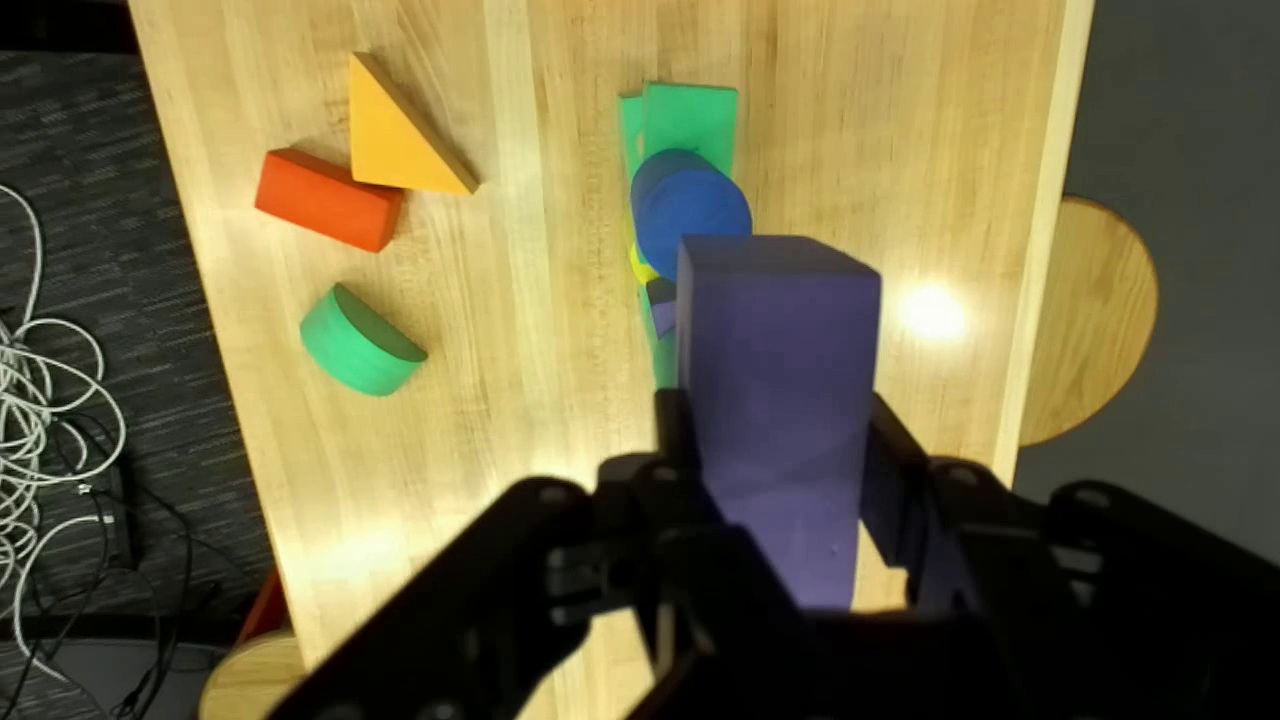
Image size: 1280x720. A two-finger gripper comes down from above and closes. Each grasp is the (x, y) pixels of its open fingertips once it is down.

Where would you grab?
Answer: [[309, 297], [415, 379]]

